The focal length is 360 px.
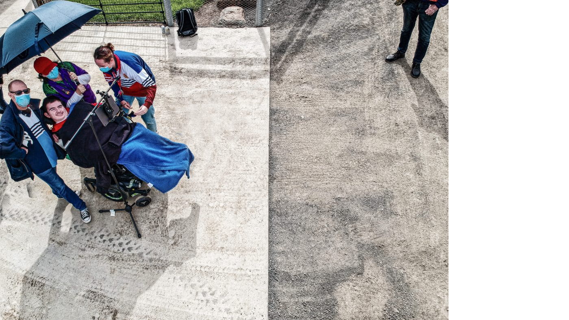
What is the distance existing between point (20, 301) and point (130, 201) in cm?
160

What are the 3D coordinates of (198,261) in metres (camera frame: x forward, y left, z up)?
(4.35, 1.05, -1.24)

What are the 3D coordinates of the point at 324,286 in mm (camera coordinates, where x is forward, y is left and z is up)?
(4195, -469, -1477)

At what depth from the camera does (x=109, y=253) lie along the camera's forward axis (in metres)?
4.42

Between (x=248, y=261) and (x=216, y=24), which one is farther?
(x=216, y=24)

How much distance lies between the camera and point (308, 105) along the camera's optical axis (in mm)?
5965

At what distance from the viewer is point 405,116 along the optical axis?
19.0 feet

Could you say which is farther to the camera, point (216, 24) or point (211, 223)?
point (216, 24)

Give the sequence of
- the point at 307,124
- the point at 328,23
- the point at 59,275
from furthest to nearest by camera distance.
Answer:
the point at 328,23 > the point at 307,124 > the point at 59,275

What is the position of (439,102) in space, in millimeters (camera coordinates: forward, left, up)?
(5945, -2572, 954)

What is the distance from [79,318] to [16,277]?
1.01 m

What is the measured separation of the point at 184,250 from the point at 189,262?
0.17m

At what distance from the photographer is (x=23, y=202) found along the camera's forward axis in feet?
15.8

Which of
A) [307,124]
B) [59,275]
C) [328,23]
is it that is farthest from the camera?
[328,23]

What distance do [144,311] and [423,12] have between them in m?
5.68

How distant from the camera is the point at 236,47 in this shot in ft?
22.6

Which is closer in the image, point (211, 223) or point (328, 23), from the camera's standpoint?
point (211, 223)

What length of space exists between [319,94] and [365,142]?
4.11 feet

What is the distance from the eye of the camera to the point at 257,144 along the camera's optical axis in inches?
215

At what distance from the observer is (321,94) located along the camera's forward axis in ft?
20.1

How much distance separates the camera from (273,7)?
775 centimetres

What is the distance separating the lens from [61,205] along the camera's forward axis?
15.8ft

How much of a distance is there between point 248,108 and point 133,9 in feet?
13.3
